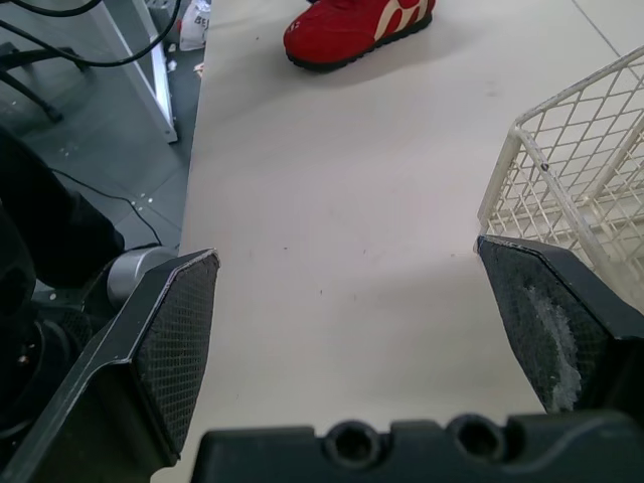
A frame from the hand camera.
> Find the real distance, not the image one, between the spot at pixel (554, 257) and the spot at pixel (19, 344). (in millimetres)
approx. 310 millimetres
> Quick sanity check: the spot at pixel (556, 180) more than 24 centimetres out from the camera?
no
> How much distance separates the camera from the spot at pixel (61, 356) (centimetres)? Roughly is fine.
approx. 29 centimetres
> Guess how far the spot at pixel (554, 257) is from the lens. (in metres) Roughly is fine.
approx. 0.08 metres
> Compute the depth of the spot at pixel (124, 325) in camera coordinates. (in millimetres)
approx. 65 millimetres
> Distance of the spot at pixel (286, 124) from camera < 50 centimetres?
yes
